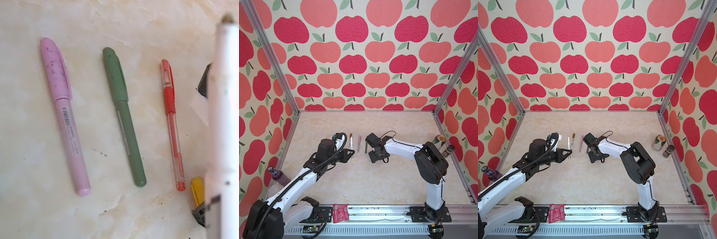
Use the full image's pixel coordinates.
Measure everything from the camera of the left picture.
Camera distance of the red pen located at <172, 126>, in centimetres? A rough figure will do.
The camera is 32 cm from the red pen located at <172, 126>.
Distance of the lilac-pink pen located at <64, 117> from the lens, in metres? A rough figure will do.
Roughly 0.28 m.
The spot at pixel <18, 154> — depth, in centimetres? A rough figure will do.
Its depth is about 26 cm.
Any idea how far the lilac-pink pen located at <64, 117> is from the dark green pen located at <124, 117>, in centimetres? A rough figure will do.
It's about 5 cm.
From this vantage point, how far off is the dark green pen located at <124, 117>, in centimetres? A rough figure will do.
The camera is 30 cm from the dark green pen located at <124, 117>.
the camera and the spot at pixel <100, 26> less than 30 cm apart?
no
